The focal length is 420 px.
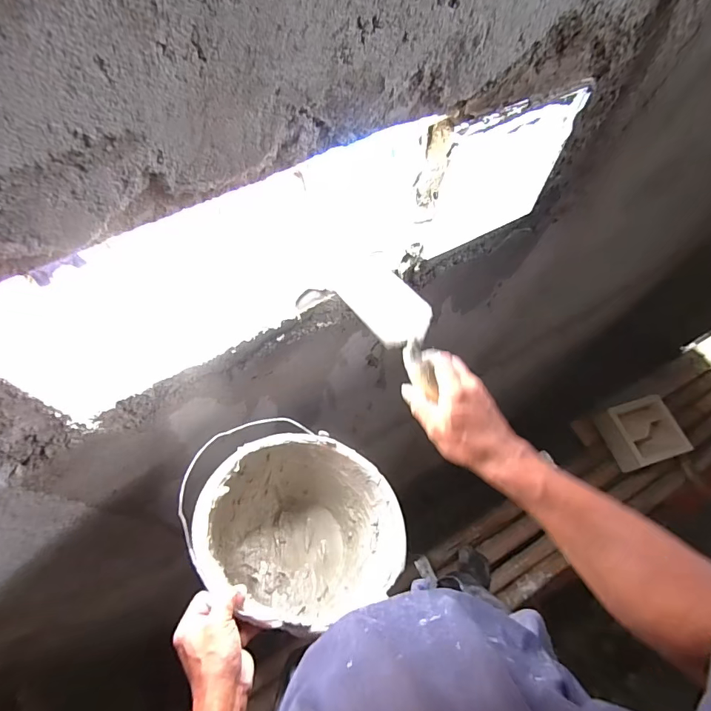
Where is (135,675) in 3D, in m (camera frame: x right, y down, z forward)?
(-0.582, 0.845, 1.106)

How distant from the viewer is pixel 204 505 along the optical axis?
0.545m

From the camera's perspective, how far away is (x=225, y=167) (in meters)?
0.308

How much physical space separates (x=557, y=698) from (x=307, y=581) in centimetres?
47.1

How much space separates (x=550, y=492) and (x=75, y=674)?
4.227 ft

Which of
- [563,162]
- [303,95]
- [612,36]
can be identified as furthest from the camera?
[563,162]

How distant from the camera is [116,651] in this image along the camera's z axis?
1.102 m

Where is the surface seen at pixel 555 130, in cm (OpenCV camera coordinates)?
(22.9, -25.8, 48.0)

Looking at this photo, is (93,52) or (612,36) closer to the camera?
(93,52)

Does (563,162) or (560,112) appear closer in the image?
(560,112)

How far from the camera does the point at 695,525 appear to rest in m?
1.721

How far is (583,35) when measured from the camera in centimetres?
38.4

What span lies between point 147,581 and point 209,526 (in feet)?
2.821

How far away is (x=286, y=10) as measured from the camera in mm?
246

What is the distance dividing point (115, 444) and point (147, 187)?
360 mm

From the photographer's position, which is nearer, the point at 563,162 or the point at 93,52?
the point at 93,52

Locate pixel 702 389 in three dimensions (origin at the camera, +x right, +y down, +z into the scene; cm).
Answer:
(127.8, 12.4, 154.2)

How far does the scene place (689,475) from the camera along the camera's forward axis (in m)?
1.364

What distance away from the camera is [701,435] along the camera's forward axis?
153.9 cm

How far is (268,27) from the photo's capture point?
24.8cm

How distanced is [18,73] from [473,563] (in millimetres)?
1325

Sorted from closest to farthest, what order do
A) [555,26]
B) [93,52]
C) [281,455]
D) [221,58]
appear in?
[93,52] → [221,58] → [555,26] → [281,455]

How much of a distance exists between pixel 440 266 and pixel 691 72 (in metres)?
0.370
